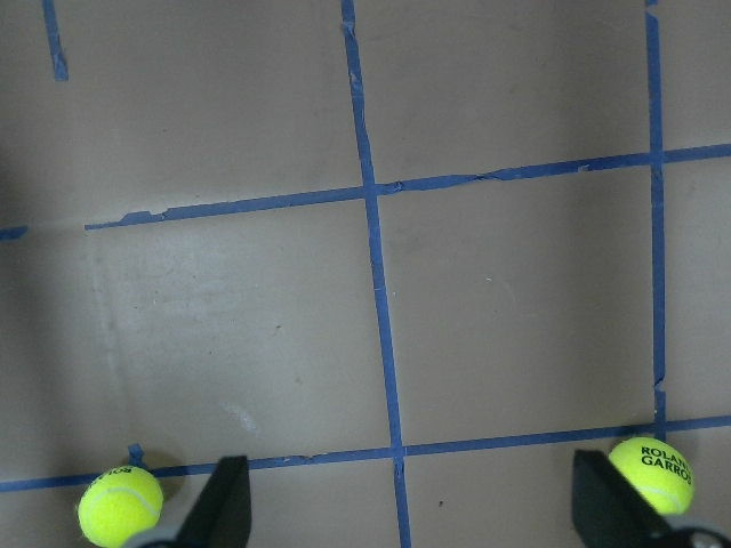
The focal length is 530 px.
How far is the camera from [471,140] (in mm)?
440

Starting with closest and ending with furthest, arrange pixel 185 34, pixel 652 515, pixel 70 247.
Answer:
pixel 652 515, pixel 185 34, pixel 70 247

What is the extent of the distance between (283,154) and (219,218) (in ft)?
0.257

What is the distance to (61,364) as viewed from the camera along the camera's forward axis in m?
0.487

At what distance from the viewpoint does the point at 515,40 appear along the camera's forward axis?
16.70 inches

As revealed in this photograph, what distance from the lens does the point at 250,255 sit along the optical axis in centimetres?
46.3

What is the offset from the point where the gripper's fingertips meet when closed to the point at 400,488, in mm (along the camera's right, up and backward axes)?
(19, -144, -339)

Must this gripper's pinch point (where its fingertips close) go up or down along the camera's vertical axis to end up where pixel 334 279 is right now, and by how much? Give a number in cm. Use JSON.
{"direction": "up", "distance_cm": 5.3}

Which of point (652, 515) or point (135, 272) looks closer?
point (652, 515)

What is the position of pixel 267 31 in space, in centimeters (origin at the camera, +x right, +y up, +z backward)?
(-8.1, 19.6, -42.9)

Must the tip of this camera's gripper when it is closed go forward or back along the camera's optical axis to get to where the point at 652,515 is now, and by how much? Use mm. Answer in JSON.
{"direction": "back", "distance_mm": 49}

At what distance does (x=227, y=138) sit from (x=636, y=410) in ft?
1.417

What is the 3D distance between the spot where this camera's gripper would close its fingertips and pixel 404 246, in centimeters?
30.9

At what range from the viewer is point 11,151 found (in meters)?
0.453

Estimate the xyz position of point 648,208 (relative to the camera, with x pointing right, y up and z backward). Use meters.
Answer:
(0.235, 0.055, -0.445)

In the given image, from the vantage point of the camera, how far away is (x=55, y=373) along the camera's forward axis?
0.489 metres

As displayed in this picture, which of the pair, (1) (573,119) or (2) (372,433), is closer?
(1) (573,119)

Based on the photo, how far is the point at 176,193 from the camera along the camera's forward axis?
455mm

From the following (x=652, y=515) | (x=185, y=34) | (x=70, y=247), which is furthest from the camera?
(x=70, y=247)

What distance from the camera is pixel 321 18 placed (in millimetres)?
426

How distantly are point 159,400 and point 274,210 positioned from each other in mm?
208

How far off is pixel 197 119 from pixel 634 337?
420 mm

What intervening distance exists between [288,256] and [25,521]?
377mm

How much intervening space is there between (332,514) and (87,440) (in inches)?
9.55

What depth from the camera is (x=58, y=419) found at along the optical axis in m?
0.497

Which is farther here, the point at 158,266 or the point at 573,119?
the point at 158,266

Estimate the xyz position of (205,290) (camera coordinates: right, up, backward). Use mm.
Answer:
(-144, -15, -470)
